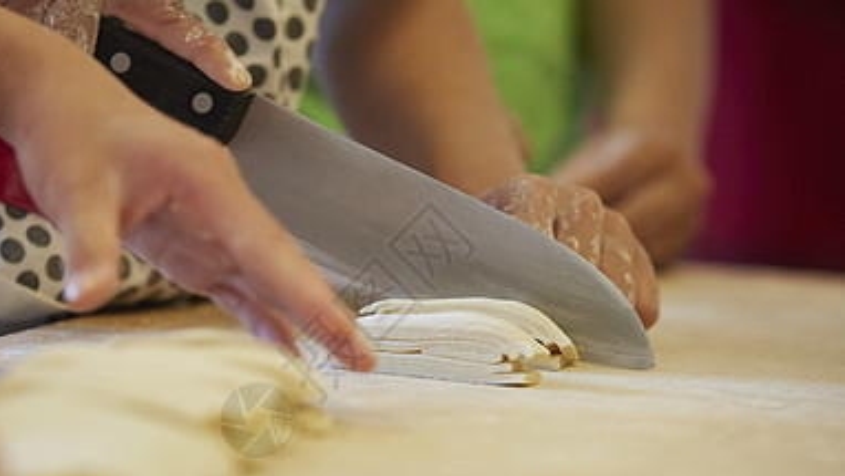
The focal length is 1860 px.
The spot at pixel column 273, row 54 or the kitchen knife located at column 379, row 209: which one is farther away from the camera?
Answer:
Out of the spot at pixel column 273, row 54 and the kitchen knife located at column 379, row 209, the one further from the camera is the spot at pixel column 273, row 54.
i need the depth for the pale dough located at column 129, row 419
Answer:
From the viewpoint of this photo, the pale dough located at column 129, row 419 is 57.1 cm away.
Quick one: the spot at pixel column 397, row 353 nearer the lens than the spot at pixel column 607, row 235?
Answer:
yes
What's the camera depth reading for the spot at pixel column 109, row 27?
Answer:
From the viewpoint of this photo, the spot at pixel column 109, row 27 is 80.0 cm away.
